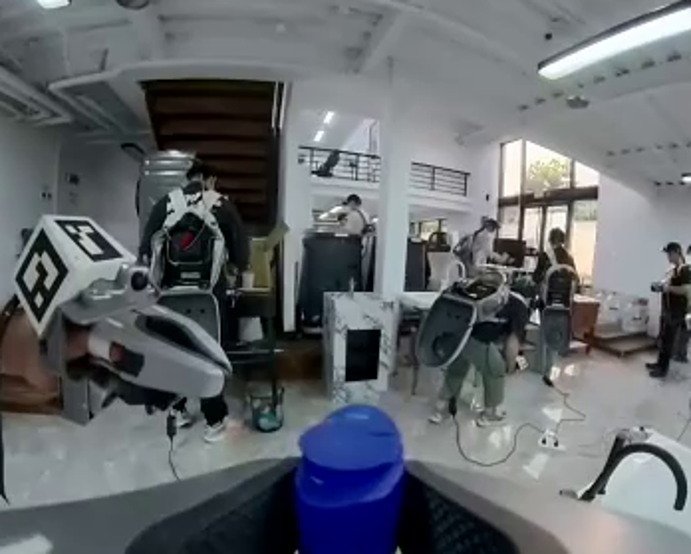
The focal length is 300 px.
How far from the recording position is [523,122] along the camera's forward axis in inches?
113.71

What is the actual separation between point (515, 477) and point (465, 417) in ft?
2.170

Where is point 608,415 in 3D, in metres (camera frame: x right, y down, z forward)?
(2.227, 1.101, 1.854)

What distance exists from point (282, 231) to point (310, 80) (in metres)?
1.391

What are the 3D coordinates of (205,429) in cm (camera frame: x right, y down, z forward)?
(-88.4, 93.2, 162.4)

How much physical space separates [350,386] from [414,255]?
1.557 meters

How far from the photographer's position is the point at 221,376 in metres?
0.207

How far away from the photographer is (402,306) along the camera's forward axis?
273.6 centimetres

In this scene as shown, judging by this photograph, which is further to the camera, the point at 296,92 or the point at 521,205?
the point at 521,205

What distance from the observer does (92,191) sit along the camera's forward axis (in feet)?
11.552

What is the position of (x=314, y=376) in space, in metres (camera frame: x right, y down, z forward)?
(-0.285, 0.902, 2.628)

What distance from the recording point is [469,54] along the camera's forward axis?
2.160 metres

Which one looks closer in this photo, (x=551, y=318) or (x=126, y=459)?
(x=126, y=459)

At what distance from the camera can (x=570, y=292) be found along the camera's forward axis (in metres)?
2.578

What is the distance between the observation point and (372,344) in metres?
2.243

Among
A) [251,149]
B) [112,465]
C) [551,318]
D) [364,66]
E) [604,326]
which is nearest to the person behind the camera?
[112,465]

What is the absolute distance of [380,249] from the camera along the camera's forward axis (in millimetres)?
2735

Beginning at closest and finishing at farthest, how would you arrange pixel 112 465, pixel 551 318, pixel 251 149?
pixel 112 465 < pixel 551 318 < pixel 251 149

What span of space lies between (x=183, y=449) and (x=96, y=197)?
399.3 centimetres

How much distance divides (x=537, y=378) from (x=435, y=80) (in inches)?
124.27

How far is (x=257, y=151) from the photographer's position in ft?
11.061

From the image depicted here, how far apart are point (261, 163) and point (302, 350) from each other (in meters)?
2.387
